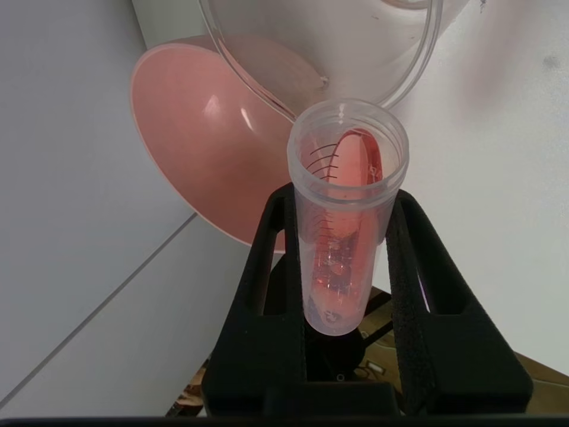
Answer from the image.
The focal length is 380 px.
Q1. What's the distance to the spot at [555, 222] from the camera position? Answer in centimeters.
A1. 22.5 centimeters

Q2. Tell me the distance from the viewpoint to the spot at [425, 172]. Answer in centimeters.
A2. 25.5 centimeters

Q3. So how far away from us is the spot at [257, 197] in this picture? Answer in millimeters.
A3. 304 millimeters

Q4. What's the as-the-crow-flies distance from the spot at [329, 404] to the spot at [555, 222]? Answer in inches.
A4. 9.1 inches

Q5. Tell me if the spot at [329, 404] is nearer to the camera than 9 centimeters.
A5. yes

